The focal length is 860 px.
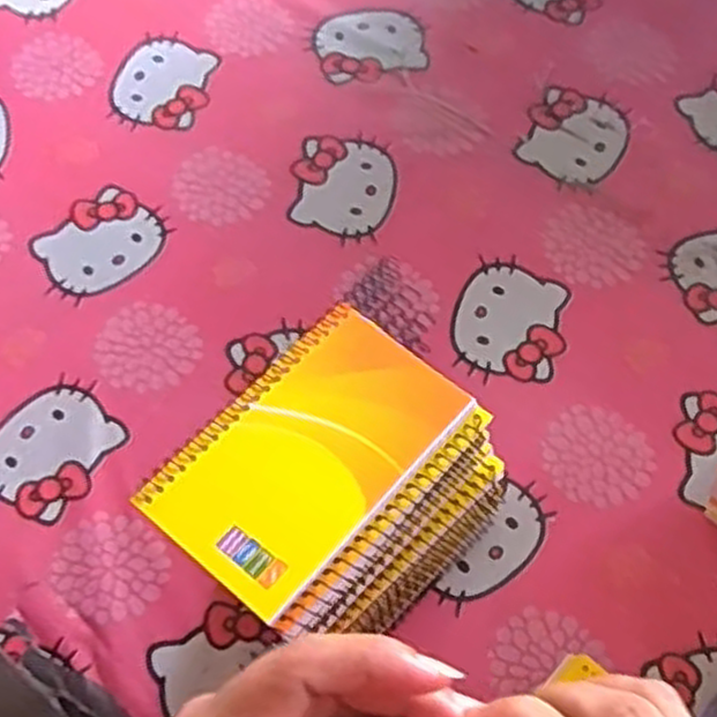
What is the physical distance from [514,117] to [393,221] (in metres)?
0.12

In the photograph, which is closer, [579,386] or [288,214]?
[579,386]

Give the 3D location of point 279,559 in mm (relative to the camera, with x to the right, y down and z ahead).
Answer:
(-32, 84, 354)

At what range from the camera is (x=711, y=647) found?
1.439 feet

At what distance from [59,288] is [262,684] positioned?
0.42 metres

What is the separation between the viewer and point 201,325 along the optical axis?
0.58 meters

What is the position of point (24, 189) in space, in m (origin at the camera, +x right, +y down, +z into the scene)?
(-0.223, -0.111, 0.640)

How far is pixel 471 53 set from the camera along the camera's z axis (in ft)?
2.18

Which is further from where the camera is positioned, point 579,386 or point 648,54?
point 648,54

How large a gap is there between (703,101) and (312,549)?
462 mm

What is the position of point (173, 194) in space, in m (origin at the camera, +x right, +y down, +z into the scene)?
(-0.123, -0.109, 0.627)

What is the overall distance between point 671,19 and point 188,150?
0.38 metres

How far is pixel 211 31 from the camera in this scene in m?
0.70

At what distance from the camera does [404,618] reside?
0.46 metres

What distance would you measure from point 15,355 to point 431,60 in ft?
1.18

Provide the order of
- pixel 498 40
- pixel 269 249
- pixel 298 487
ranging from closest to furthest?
1. pixel 298 487
2. pixel 269 249
3. pixel 498 40

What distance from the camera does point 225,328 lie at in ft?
1.87

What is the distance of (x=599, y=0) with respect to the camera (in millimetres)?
682

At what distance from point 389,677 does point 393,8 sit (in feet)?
1.91

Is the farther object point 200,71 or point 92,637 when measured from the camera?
point 200,71

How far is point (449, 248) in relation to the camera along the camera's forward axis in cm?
58.0

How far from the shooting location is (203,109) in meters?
0.66

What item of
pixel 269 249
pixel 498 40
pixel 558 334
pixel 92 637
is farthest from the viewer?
pixel 498 40
